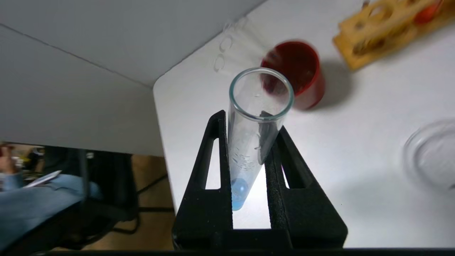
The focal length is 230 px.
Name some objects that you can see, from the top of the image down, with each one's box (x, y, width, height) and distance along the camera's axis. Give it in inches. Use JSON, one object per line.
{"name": "red plastic cup", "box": [261, 41, 64, 68], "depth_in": 13.4}
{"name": "black chair", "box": [0, 148, 174, 108], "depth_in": 37.3}

